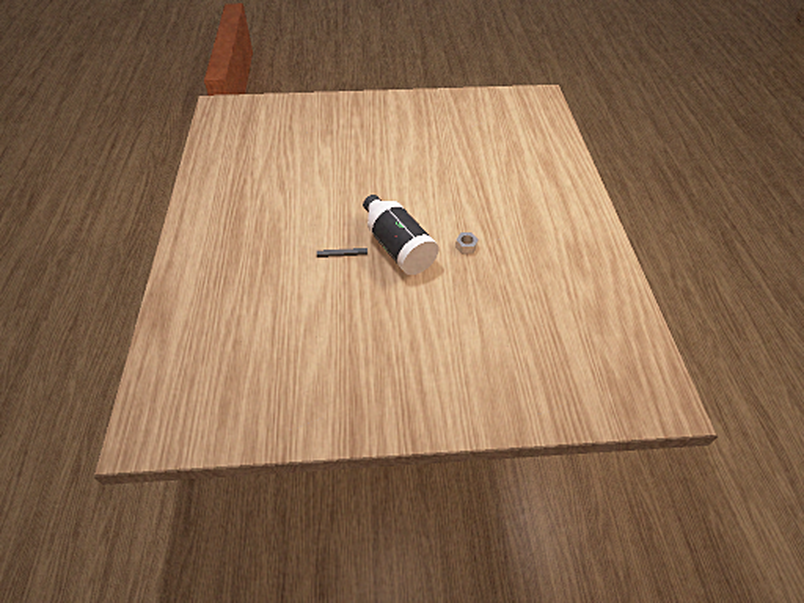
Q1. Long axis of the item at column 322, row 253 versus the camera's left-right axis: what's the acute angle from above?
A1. About 5°

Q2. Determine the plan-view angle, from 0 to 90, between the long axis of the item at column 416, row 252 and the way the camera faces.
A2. About 33°

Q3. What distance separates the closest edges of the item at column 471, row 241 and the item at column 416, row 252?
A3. About 1.9in

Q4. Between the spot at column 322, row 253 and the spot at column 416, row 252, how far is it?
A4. About 6.3in

